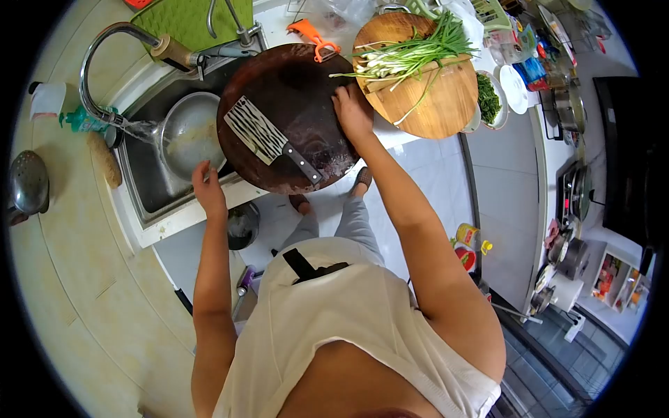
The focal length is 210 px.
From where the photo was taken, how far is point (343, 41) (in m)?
0.45

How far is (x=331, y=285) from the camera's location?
31.3 cm

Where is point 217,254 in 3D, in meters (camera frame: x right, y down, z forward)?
(-0.236, 0.114, 0.374)

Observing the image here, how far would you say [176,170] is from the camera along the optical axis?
622 millimetres

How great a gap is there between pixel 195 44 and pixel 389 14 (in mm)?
495

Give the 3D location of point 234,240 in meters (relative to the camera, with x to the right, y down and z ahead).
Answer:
(-0.620, 0.263, 1.199)

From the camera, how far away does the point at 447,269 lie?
0.25 meters

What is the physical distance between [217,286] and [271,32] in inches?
25.28

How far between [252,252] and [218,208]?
1.03 m

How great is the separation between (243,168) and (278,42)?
362mm

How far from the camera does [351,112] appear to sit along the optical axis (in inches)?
16.57

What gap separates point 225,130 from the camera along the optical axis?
0.46 m

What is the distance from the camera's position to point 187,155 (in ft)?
1.97

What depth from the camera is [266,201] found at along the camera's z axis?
4.177 feet

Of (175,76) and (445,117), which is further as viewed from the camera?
(175,76)

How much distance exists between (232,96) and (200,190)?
242mm

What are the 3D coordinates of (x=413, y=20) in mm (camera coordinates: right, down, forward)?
(178, -403, 336)

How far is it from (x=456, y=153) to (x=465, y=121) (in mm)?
1155

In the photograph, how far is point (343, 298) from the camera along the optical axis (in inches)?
11.19
